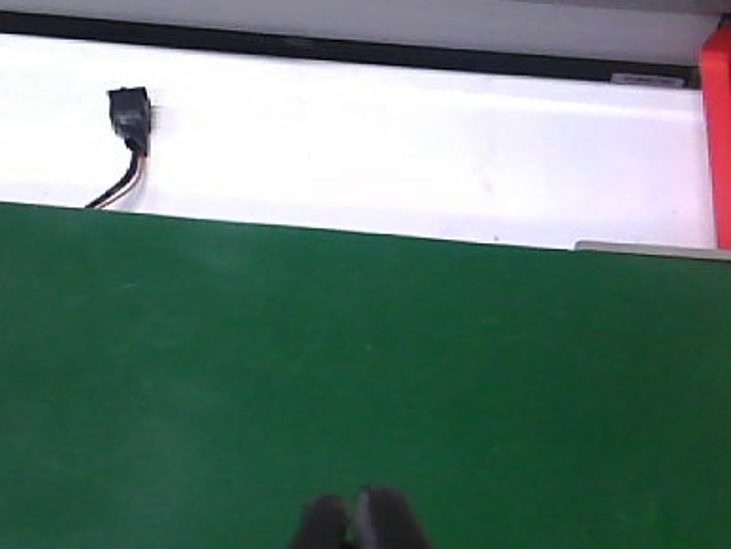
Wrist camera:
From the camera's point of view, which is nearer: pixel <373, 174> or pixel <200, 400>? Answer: pixel <200, 400>
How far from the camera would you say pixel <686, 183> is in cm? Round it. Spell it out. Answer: forty-seven centimetres
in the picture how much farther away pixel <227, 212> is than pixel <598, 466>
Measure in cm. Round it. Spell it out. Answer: sixteen centimetres
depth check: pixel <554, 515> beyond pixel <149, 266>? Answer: nope
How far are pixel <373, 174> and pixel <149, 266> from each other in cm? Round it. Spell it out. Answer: sixteen centimetres
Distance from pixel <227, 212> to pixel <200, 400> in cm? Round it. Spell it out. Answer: sixteen centimetres
